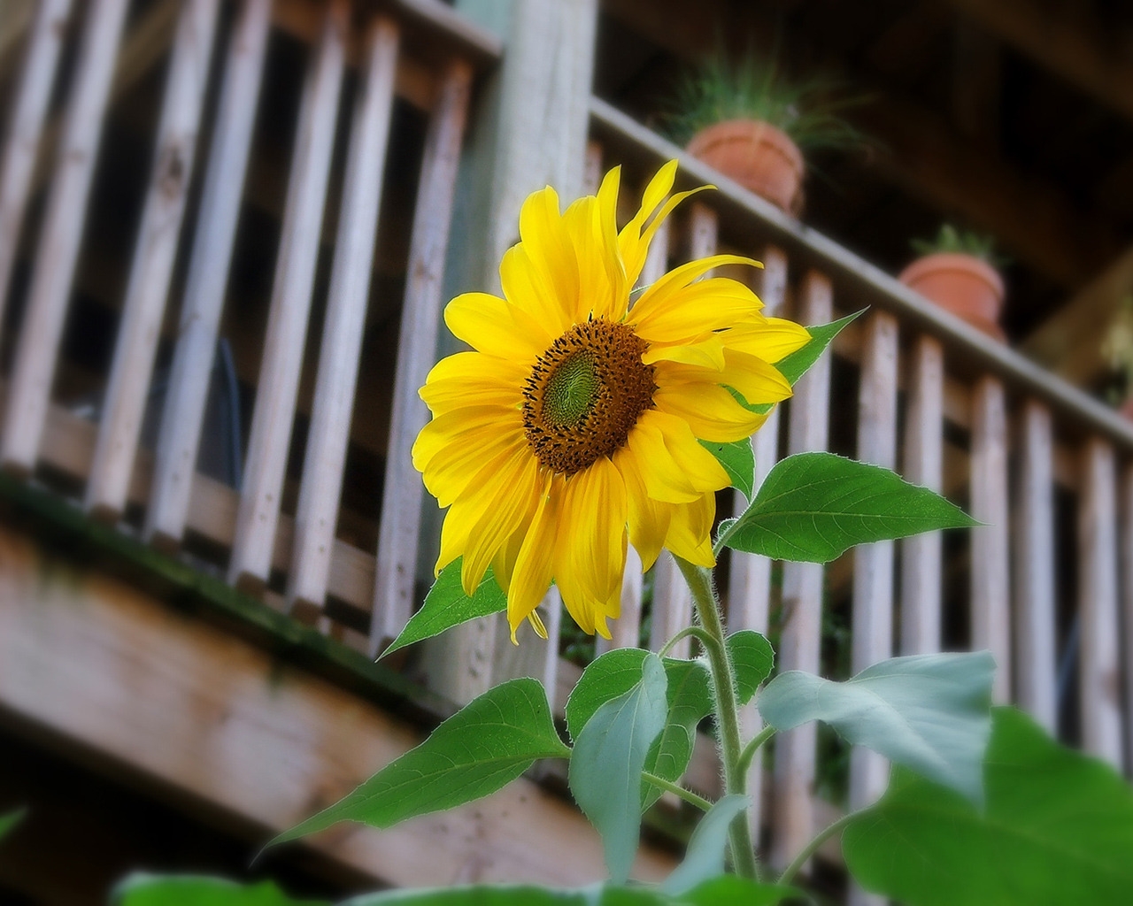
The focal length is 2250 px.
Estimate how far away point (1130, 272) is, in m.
4.71
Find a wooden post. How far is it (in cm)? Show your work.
Pixel: (741, 563)
Edge pixels: (755, 840), (773, 246)
Size in pixels = √((773 - 755)² + (840 - 246)²) = 594 px
Physical size ≈ 82.2 cm
Distance from the camera = focal length · physical size / size in pixels = 2250 · 82.2 / 594 = 311.4 cm
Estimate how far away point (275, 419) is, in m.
2.85
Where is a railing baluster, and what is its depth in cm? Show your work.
Pixel: (342, 320)
Edge pixels: (306, 602), (383, 17)
Size in pixels = √((383 - 306)² + (602 - 17)²) = 590 px
Physical size ≈ 77.4 cm
Distance from the camera = focal length · physical size / size in pixels = 2250 · 77.4 / 590 = 295.2 cm
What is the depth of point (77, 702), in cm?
253.3
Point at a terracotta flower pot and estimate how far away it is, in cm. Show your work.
Pixel: (753, 158)
Edge pixels: (701, 129), (800, 186)
Size in pixels = √((800 - 701)² + (186 - 129)²) = 114 px
Physical size ≈ 18.5 cm
Distance from the camera = focal length · physical size / size in pixels = 2250 · 18.5 / 114 = 365.1 cm
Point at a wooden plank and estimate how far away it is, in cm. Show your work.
Pixel: (804, 597)
Edge pixels: (785, 864), (817, 275)
Size in pixels = √((817 - 785)² + (864 - 275)²) = 590 px
Physical size ≈ 82.1 cm
Distance from the camera = focal length · physical size / size in pixels = 2250 · 82.1 / 590 = 313.1 cm
